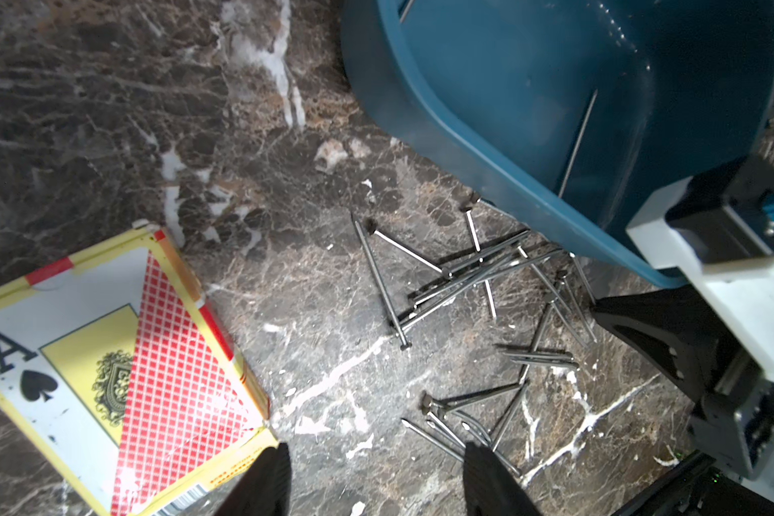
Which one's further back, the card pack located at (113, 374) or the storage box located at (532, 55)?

the storage box

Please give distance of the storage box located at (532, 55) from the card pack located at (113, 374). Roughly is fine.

10in

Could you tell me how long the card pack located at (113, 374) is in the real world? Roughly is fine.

4in

